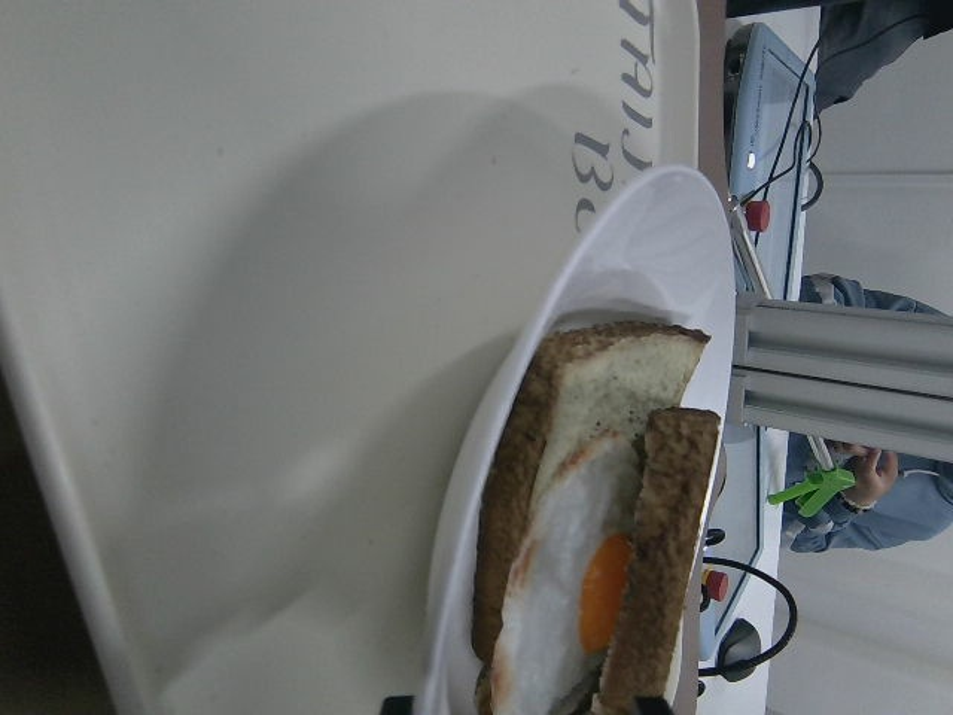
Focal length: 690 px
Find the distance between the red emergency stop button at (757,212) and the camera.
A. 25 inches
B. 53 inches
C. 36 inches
A. 25 inches
